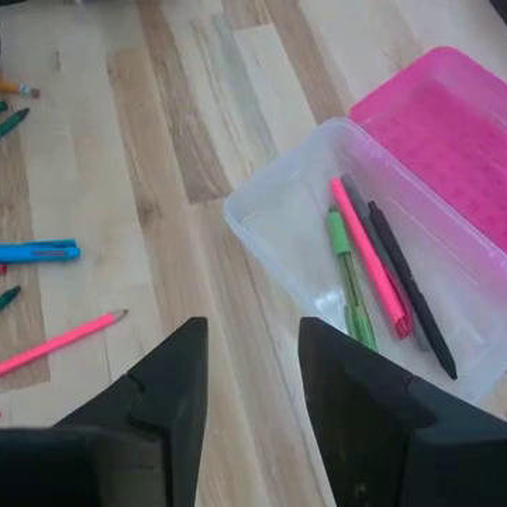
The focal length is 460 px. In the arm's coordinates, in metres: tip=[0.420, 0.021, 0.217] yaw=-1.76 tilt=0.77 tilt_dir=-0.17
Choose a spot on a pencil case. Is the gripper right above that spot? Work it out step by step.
Pencil case: pixel (421, 241)
Where the gripper would land: (231, 415)
Error right in the picture ~ 0.152 m
Error up in the picture ~ 0.130 m
Picture right, in the arm's axes = (cos(yaw), sin(yaw)) = (cos(-1.76), sin(-1.76)) = (-0.188, -0.982)
Picture up, in the arm's axes = (-sin(yaw), cos(yaw)) = (0.982, -0.188)
Move = error right * picture right + error up * picture up = 0.152 * (-0.188, -0.982) + 0.130 * (0.982, -0.188) = (0.099, -0.174) m
Target = tip + move = (0.420, 0.021) + (0.099, -0.174) = (0.519, -0.153) m
Distance to move = sqrt(0.099**2 + (-0.174)**2) = 0.200 m
Lined up (within 0.02 m)? 0.200 >= 0.02, so no
